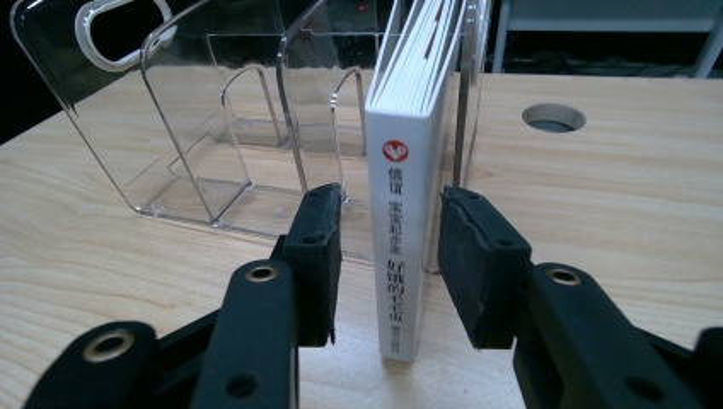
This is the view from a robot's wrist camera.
Q: Report the point-to-point distance between pixel <336, 193> and pixel <628, 181>. In cm, please. Roughly is fine.
A: 24
Q: How much distance separates the camera from the rack at <214, 111> in cm? Roughly is fine.
A: 24
